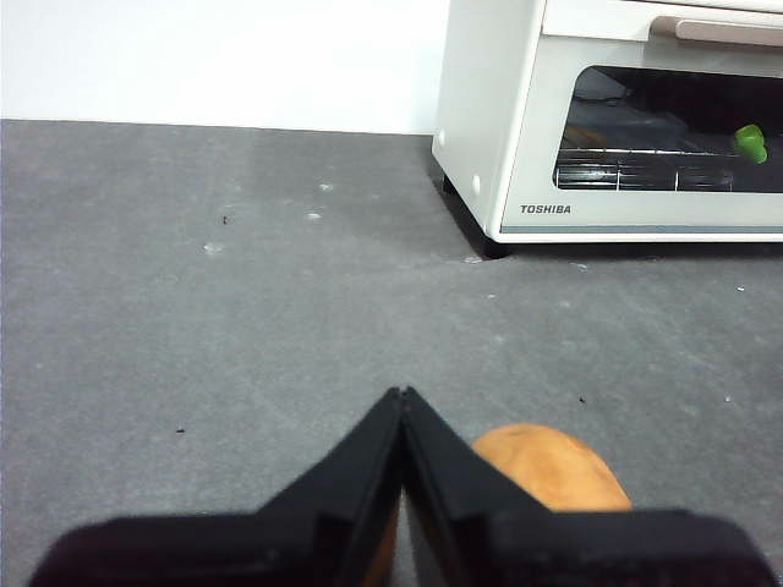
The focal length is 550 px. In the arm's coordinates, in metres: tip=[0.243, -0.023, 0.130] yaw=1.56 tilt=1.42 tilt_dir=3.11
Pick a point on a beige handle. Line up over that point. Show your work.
Beige handle: at (686, 29)
Where the gripper would land: below the image
Error right in the image ≈ 0.171 m
Error up in the image ≈ 0.288 m
Image right, in the arm's axes = (cos(yaw), sin(yaw)) = (cos(1.56), sin(1.56)) = (0.011, 1.000)
Image up, in the arm's axes = (-sin(yaw), cos(yaw)) = (-1.000, 0.011)
Move = error right × image right + error up × image up = 0.171 × (0.011, 1.000) + 0.288 × (-1.000, 0.011) = (-0.286, 0.174) m
New position = tip + move = (0.243, -0.023) + (-0.286, 0.174) = (-0.043, 0.151) m
Length of the move = √((-0.286)² + 0.174²) = 0.335 m
Lined up before moving (within 0.02 m)? 0.335 ≥ 0.02, so no
